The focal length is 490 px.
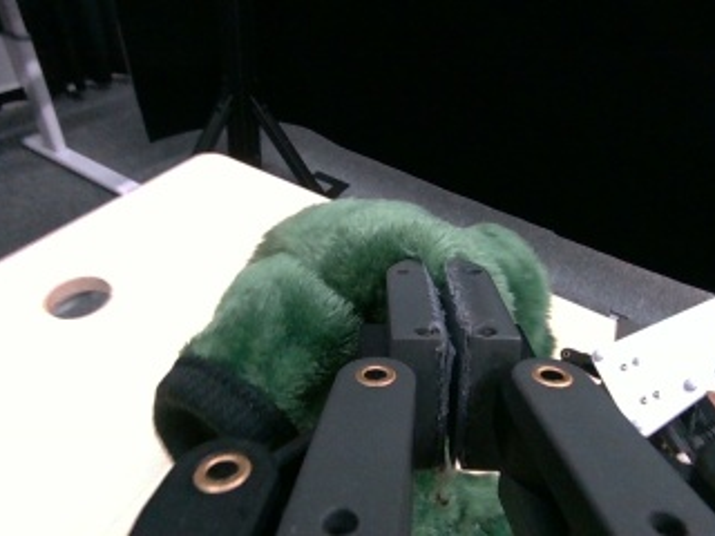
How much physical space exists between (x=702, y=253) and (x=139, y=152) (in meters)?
1.847

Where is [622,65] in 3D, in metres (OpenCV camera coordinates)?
(0.577, -0.441, 1.013)

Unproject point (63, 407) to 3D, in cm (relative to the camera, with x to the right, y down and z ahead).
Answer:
(-20.3, 9.7, 34.9)

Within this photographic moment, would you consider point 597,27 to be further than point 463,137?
No

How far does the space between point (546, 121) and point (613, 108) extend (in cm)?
15.7

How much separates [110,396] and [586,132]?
3.765ft

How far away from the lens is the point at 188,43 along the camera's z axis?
1.516m

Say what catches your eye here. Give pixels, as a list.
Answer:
- green fleece [309,293]

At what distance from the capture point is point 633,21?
37.63 inches

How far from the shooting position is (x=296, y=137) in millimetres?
1959

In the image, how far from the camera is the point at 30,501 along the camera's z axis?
30.3cm

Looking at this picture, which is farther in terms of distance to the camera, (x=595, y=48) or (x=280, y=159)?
(x=280, y=159)

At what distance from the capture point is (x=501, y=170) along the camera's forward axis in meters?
1.323

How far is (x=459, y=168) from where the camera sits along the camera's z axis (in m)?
1.396

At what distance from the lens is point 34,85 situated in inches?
61.55

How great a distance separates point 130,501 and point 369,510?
31.7 cm

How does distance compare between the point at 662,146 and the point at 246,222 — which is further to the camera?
the point at 662,146

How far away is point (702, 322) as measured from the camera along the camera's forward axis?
0.238m
